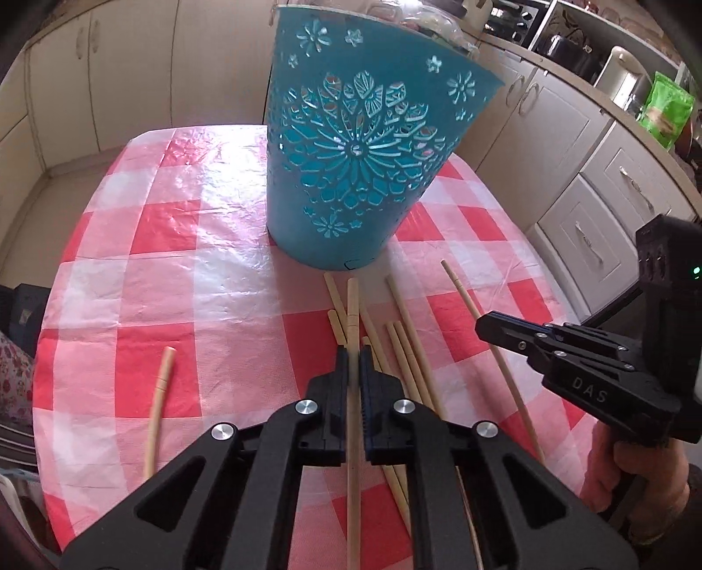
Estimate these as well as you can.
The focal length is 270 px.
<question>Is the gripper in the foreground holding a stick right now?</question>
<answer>Yes, a thin wooden stick is held between its jaws.</answer>
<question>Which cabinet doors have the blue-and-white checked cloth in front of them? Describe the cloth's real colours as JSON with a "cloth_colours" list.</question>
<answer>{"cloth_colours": ["red", "white"]}</answer>
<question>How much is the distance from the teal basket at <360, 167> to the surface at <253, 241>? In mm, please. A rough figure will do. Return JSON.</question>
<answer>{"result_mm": 104}</answer>
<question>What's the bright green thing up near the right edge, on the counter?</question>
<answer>A green plastic pouch</answer>
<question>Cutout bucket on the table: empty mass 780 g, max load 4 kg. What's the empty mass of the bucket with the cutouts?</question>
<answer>The bucket's empty mass is 780 g.</answer>
